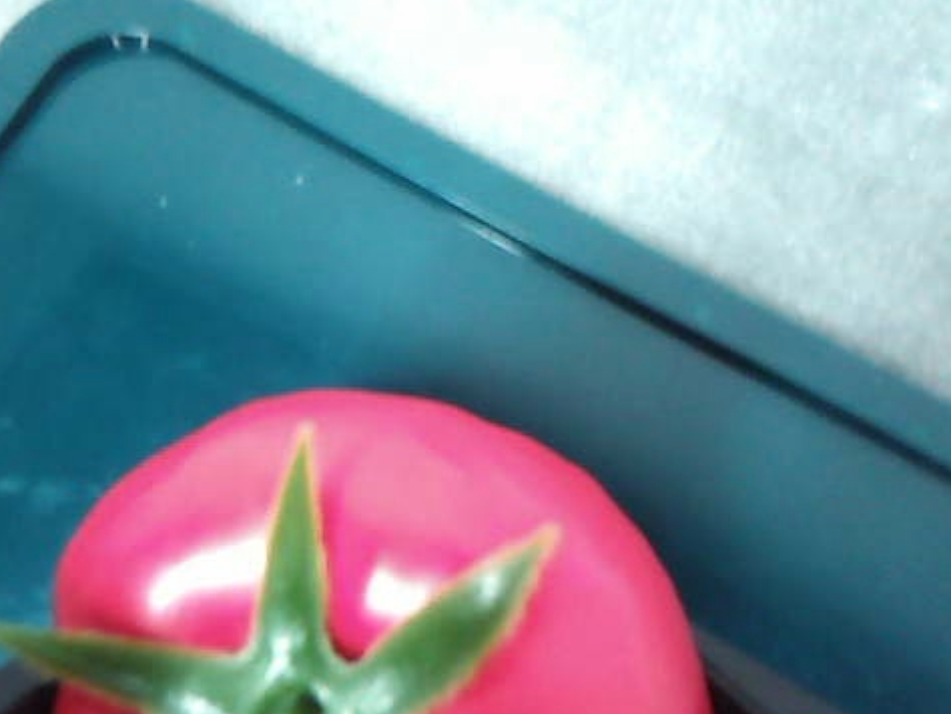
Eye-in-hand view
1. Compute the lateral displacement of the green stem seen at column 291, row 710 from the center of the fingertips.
I'd say 0.8 centimeters left.
